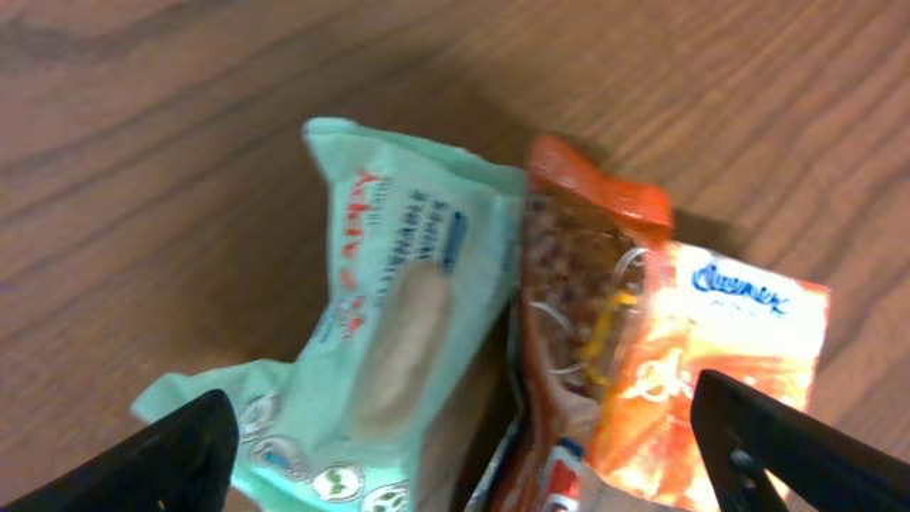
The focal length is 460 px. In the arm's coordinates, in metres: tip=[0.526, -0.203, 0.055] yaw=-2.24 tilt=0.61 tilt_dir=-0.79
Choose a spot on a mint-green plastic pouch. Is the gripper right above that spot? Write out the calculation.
Mint-green plastic pouch: at (413, 313)
Where the gripper would land: (443, 408)
Gap right in the image: about -0.008 m
Gap up in the image: about 0.023 m
Image right, in the arm's axes = (cos(yaw), sin(yaw)) = (cos(-2.24), sin(-2.24)) = (-0.620, -0.784)
Image up, in the arm's axes = (-sin(yaw), cos(yaw)) = (0.784, -0.620)
Move = gap right * image right + gap up * image up = -0.008 * (-0.620, -0.784) + 0.023 * (0.784, -0.620) = (0.023, -0.008) m
New position = tip + move = (0.526, -0.203) + (0.023, -0.008) = (0.549, -0.211) m
Distance to move = sqrt(0.023^2 + (-0.008)^2) = 0.024 m
Lined up (within 0.02 m)? 0.024 >= 0.02, so no
